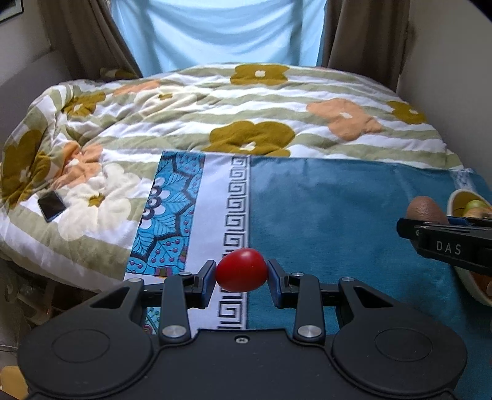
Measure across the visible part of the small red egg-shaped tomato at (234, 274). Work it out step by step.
Real span ≈ 3.2 cm
Opposite edges: (218, 283), (263, 260)
Apparent span = √((263 − 218)² + (283 − 260)²) = 51 px
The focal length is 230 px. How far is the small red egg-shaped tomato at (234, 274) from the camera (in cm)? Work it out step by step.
Depth = focal length × real span ÷ apparent span = 230 × 3.2 ÷ 51 = 14.4 cm
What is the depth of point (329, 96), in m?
0.795
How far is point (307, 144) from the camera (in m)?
0.619
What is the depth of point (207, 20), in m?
0.979
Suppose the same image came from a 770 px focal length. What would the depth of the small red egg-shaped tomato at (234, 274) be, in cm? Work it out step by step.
Depth = focal length × real span ÷ apparent span = 770 × 3.2 ÷ 51 = 48.3 cm
